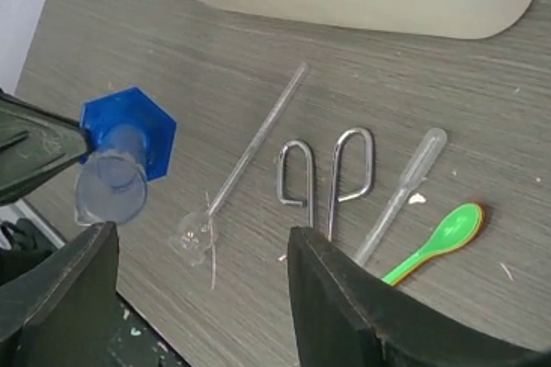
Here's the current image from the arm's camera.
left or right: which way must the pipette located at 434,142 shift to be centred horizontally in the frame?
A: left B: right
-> A
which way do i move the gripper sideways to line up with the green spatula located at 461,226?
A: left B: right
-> B
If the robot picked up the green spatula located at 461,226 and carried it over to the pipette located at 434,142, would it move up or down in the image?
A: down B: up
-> B
